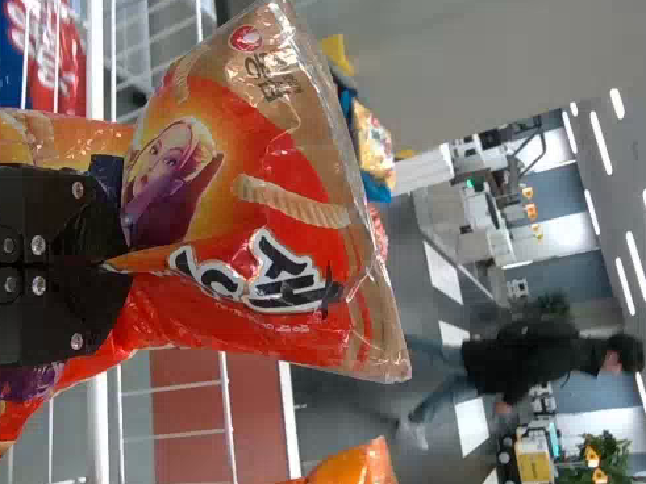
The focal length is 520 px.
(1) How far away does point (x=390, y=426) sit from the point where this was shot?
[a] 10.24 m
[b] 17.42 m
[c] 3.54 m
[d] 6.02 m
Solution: [c] 3.54 m
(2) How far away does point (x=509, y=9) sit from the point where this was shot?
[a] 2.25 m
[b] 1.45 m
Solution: [b] 1.45 m
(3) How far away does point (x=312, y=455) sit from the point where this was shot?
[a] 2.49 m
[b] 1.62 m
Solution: [a] 2.49 m
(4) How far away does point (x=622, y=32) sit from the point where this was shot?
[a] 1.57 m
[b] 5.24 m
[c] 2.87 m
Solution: [a] 1.57 m
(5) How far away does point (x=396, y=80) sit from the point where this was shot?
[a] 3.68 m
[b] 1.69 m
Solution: [b] 1.69 m
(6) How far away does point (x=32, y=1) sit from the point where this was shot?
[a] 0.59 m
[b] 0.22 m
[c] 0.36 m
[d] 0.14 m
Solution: [c] 0.36 m
